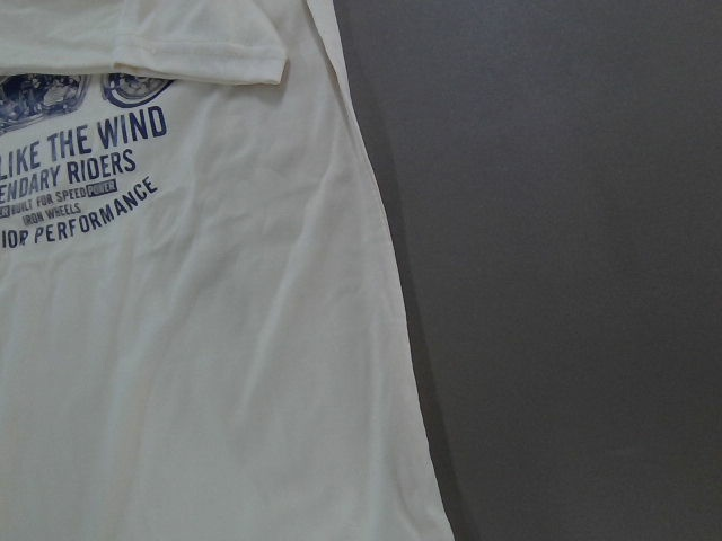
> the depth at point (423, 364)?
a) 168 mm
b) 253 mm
b
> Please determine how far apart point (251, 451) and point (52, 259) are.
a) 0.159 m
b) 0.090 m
a
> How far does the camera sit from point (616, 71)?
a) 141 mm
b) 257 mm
b
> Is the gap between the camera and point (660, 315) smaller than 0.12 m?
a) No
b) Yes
a
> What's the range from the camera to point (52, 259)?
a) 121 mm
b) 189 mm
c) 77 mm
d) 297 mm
d
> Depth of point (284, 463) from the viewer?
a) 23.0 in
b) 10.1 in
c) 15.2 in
b
